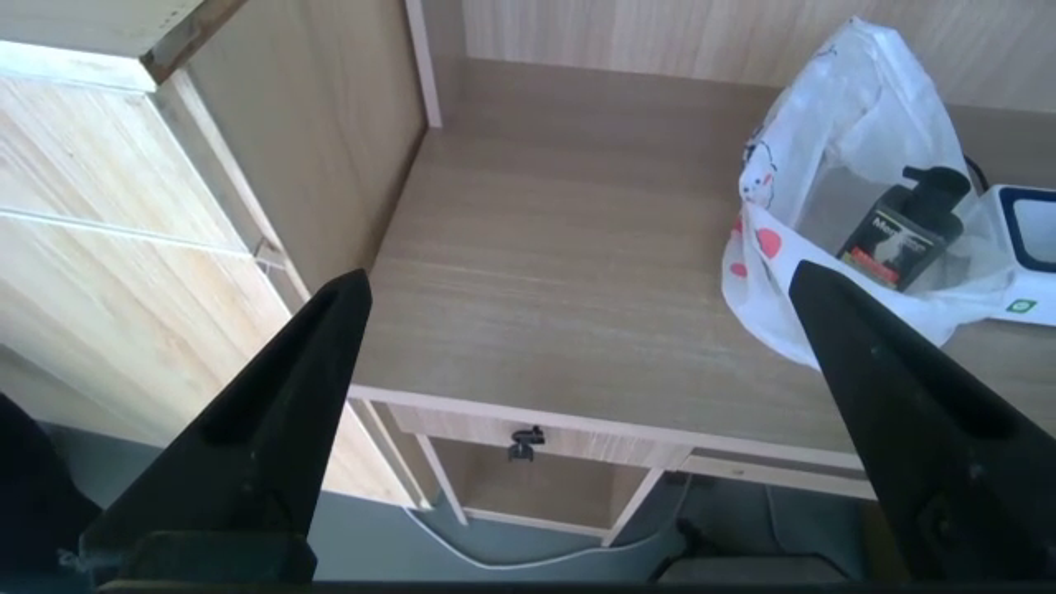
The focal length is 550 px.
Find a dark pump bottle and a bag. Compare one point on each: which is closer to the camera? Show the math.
Dark pump bottle: pixel (911, 225), depth: about 43.2 cm
Bag: pixel (855, 124), depth: about 57.7 cm
Comparison: 43.2 < 57.7
Answer: dark pump bottle
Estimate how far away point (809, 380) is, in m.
0.461
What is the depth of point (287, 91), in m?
0.377
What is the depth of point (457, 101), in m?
0.661
